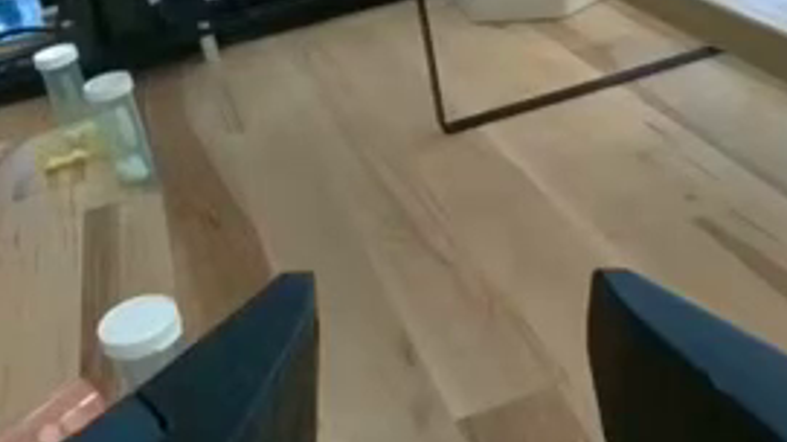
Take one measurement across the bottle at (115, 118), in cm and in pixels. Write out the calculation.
True size ≈ 6.4 cm
Edge pixels: (104, 73), (132, 180)
Size in the image = √((132 - 104)² + (180 - 73)²) = 111 px
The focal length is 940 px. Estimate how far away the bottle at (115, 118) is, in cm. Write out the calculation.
Distance = focal length × true size / size in the image = 940 × 6.4 / 111 = 54.2 cm
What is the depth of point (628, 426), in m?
0.09
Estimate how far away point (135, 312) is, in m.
0.31
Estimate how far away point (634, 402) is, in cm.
9.2
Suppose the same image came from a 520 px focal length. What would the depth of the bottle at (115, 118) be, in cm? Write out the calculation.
Distance = focal length × true size / size in the image = 520 × 6.4 / 111 = 30.0 cm
